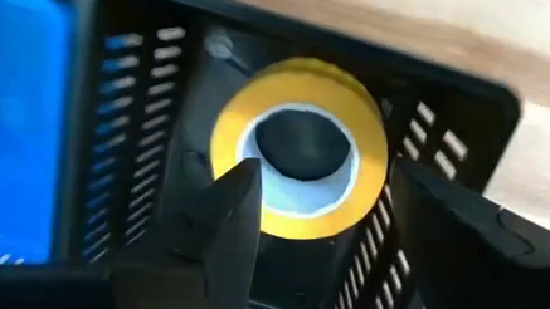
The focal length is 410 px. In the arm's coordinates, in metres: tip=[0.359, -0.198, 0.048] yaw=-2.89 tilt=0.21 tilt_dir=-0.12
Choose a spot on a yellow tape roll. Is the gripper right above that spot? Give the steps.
Yellow tape roll: pixel (298, 84)
Spot straight below the gripper: (339, 149)
Error right in the image ≈ -0.013 m
Error up in the image ≈ 0.020 m
Image right, in the arm's axes = (cos(yaw), sin(yaw)) = (cos(-2.89), sin(-2.89)) = (-0.969, -0.249)
Image up, in the arm's axes = (-sin(yaw), cos(yaw)) = (0.249, -0.969)
Move = error right × image right + error up × image up = -0.013 × (-0.969, -0.249) + 0.020 × (0.249, -0.969) = (0.018, -0.016) m
Goal = tip + move = (0.359, -0.198) + (0.018, -0.016) = (0.377, -0.214) m
Length of the move = √(0.018² + (-0.016)²) = 0.024 m
Lined up (within 0.02 m)? 0.024 ≥ 0.02, so no
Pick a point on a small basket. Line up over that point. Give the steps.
Small basket: pixel (175, 44)
Spot straight below the gripper: (339, 149)
Error right in the image ≈ -0.058 m
Error up in the image ≈ 0.028 m
Image right, in the arm's axes = (cos(yaw), sin(yaw)) = (cos(-2.89), sin(-2.89)) = (-0.969, -0.249)
Image up, in the arm's axes = (-sin(yaw), cos(yaw)) = (0.249, -0.969)
Move = error right × image right + error up × image up = -0.058 × (-0.969, -0.249) + 0.028 × (0.249, -0.969) = (0.063, -0.013) m
Goal = tip + move = (0.359, -0.198) + (0.063, -0.013) = (0.422, -0.211) m
Length of the move = √(0.063² + (-0.013)²) = 0.064 m
Lined up to begin with (within 0.02 m)? 0.064 ≥ 0.02, so no
